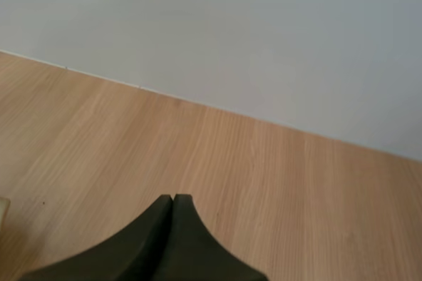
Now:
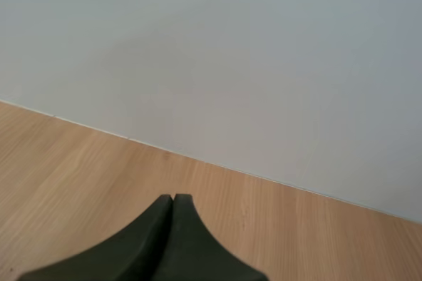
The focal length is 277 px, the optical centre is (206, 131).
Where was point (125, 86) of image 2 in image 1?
[134, 33]
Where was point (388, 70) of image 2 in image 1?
[405, 2]
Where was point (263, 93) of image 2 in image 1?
[272, 33]
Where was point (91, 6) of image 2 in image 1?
out of view
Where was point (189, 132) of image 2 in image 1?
[198, 78]
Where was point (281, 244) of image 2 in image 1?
[288, 182]
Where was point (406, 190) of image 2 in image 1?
[415, 130]
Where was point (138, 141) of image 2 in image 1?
[149, 90]
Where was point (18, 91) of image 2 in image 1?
[28, 43]
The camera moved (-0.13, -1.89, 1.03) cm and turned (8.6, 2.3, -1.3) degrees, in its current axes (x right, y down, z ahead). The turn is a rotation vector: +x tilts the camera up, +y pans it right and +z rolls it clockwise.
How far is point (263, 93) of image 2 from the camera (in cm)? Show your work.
Same point in image 1: (272, 33)
Lens distortion: small
With the camera's turn undone = (272, 33) rotated by (-8.6, -2.3, 1.3) degrees = (260, 80)
Parallax in y = 80 - 93 = -13 px
Pixels from centre = 80 - 131 = -51 px
Depth = (focal length * move down - pixels from centre * move ahead) / parallax = (277 * (-1.89) - (-51) * 1.03) / (-13) = (-523.53 - (-52.53)) / (-13) = -471 / (-13) = 36.2 cm
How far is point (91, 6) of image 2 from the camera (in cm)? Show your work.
Same point in image 1: out of view, so can't triangulate
Depth ~ 33.5 cm
